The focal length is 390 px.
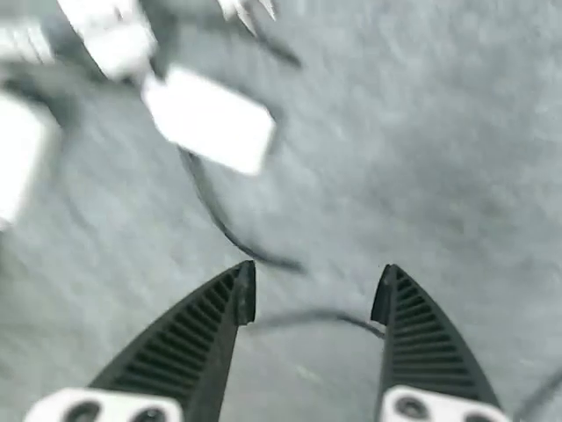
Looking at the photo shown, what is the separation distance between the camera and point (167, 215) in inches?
8.31

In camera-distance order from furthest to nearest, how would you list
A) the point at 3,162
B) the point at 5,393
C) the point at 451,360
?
the point at 5,393 > the point at 3,162 > the point at 451,360

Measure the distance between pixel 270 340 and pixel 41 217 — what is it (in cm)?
13.8

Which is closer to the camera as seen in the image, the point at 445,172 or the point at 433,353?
the point at 433,353

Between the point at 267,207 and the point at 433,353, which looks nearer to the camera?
the point at 433,353

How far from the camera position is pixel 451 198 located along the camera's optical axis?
230mm

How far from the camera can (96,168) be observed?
203 millimetres

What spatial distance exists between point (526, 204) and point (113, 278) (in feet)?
0.787

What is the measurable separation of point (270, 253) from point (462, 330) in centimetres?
12.8

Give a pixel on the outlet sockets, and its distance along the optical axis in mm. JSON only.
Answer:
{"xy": [209, 119], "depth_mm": 189}

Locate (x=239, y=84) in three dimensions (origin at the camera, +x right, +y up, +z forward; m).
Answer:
(-0.026, 0.066, 0.206)

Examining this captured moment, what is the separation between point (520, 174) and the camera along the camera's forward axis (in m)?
0.234

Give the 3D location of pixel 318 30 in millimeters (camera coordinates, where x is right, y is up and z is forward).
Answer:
(15, 94, 207)

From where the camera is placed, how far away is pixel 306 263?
22.5cm

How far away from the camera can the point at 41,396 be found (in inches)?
8.52

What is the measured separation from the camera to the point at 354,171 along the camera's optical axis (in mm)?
221

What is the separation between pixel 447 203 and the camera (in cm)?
23.0

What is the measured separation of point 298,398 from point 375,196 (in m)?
0.127
